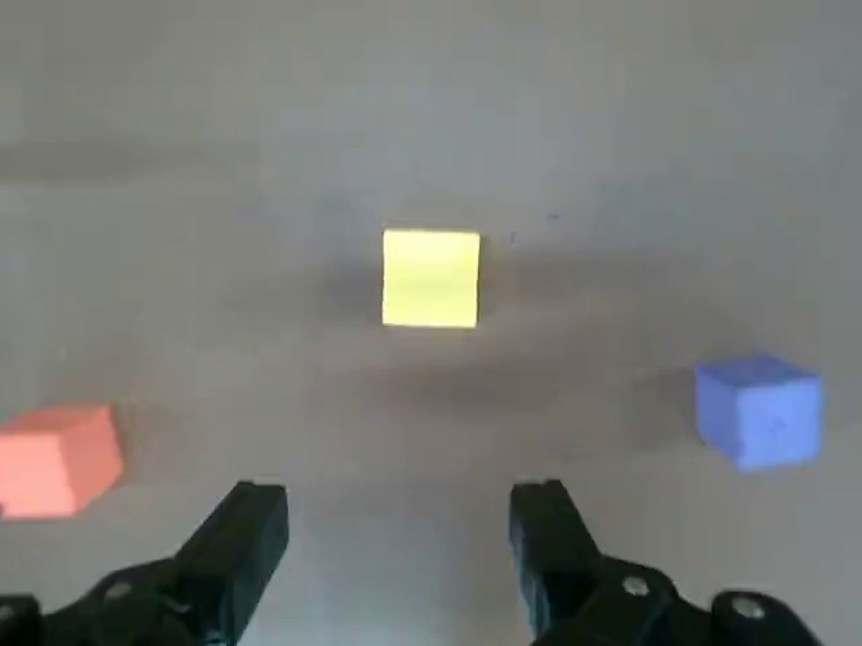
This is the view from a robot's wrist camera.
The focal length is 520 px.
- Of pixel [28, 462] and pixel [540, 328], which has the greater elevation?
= pixel [28, 462]
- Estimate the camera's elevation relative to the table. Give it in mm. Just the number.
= 397
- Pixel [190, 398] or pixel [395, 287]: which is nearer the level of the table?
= pixel [190, 398]
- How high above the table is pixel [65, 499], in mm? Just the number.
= 65
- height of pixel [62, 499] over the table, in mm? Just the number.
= 65
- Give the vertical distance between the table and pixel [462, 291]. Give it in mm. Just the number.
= 61
